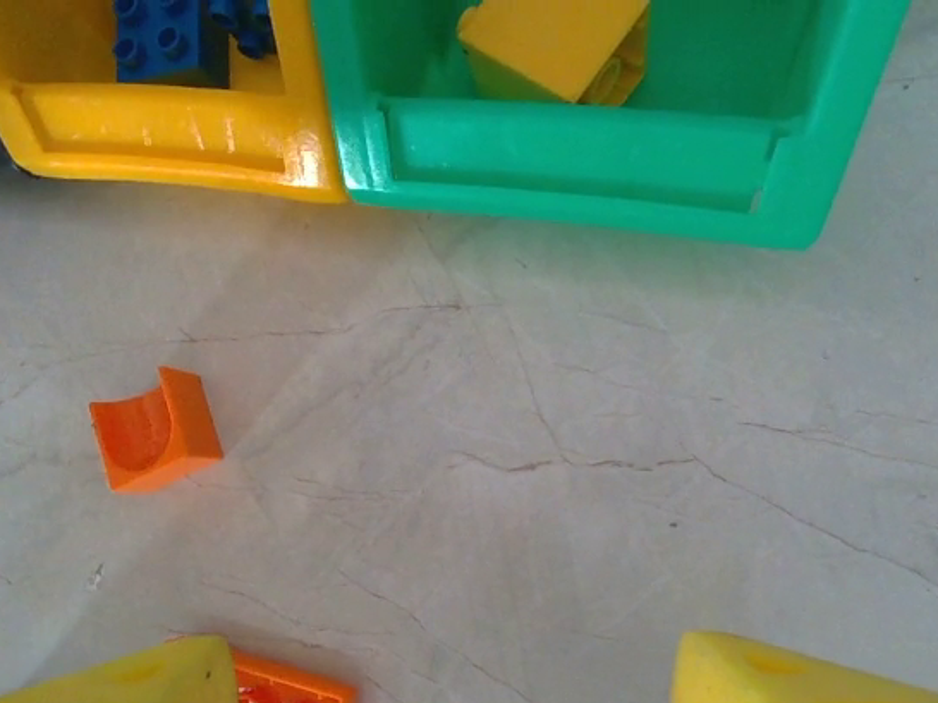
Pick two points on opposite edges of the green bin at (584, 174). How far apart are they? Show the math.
Actual size ≈ 11.9 cm
Edges: (334, 124), (863, 124)
Size in pixels = 863 - 334 = 529 px
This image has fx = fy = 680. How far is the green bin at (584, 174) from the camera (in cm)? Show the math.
Depth = focal length × actual size / size in pixels = 680 × 11.9 / 529 = 15.3 cm
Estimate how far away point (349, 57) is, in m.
0.16
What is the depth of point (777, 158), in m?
0.14
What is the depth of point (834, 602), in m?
0.17
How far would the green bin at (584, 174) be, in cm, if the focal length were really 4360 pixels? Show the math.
Depth = focal length × actual size / size in pixels = 4360 × 11.9 / 529 = 98.1 cm
